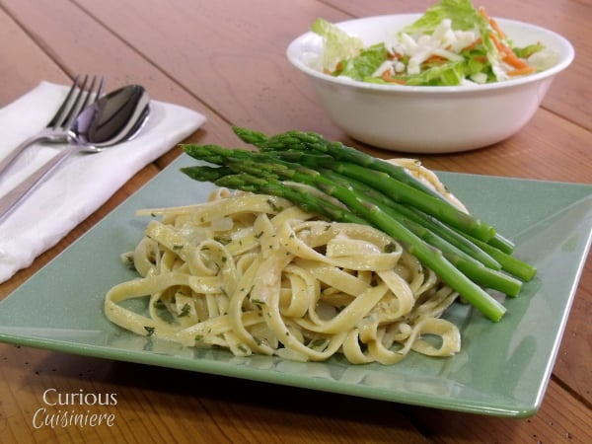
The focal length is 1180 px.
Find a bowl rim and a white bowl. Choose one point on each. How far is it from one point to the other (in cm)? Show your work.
Bowl rim: pixel (436, 90), depth ~ 62.9 cm
White bowl: pixel (429, 103), depth ~ 63.6 cm
Offset in the image plane ~ 0.7 cm
Depth offset = 63.6 - 62.9 = 0.7 cm
Total distance = sqrt(offset in the image plane**2 + depth offset**2) = sqrt(0.7**2 + 0.7**2) = 1.0 cm
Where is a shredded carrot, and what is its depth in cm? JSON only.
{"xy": [508, 54], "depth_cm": 68.4}
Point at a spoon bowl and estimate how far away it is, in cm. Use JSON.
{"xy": [112, 117], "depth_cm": 71.3}
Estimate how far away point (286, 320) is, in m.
0.517
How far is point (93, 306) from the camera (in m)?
0.527
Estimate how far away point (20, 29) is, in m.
0.933
